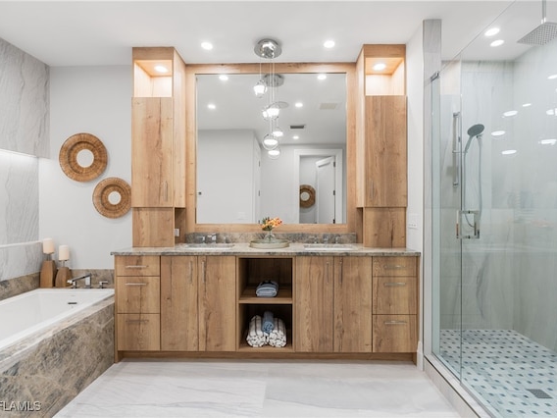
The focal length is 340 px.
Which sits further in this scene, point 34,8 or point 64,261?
point 64,261

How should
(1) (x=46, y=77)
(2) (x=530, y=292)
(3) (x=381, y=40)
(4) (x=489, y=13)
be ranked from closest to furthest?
(2) (x=530, y=292), (4) (x=489, y=13), (3) (x=381, y=40), (1) (x=46, y=77)

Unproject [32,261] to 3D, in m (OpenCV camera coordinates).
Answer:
(-2.27, 0.48, 3.21)

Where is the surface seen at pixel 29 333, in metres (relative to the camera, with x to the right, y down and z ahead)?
(-1.46, 0.73, 2.04)

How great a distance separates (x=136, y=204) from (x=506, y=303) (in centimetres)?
286

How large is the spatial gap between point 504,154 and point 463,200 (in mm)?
391

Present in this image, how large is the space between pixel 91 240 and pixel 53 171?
0.77m

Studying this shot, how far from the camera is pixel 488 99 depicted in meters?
2.02

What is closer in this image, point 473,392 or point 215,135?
point 473,392

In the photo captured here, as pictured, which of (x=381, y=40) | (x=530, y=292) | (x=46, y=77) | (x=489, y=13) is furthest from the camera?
(x=46, y=77)

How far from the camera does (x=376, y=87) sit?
127 inches

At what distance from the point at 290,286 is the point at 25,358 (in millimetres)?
1970

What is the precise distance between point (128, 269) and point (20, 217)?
1.27 meters

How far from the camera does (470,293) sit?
2.16 meters

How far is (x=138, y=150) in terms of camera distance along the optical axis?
3.02 meters

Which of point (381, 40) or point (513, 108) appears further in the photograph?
point (381, 40)

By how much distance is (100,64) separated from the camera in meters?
3.32

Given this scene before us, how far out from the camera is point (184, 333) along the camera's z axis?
271 cm

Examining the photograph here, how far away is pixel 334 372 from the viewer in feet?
8.42

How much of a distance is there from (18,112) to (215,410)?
9.71 ft

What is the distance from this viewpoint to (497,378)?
1939 millimetres

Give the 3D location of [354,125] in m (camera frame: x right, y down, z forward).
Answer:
(0.72, -0.80, 3.22)

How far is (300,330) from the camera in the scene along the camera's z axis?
268 cm
